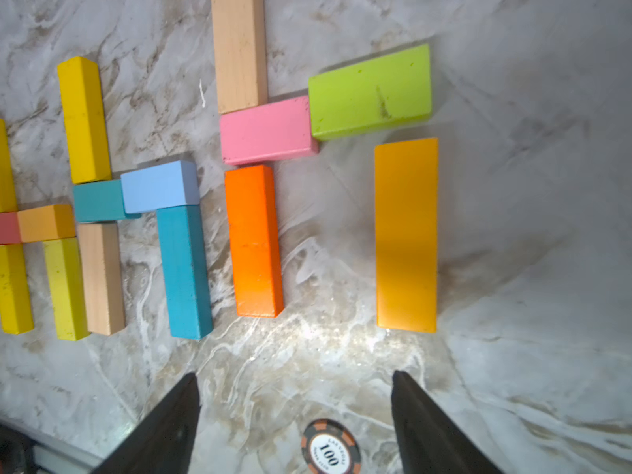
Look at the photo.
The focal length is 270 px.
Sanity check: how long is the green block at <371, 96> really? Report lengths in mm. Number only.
60
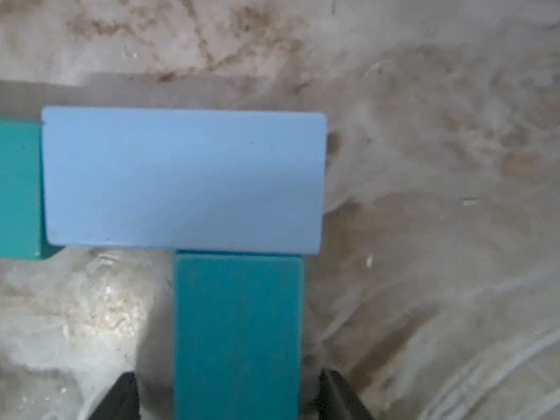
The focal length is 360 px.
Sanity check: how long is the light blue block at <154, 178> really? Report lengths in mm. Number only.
59
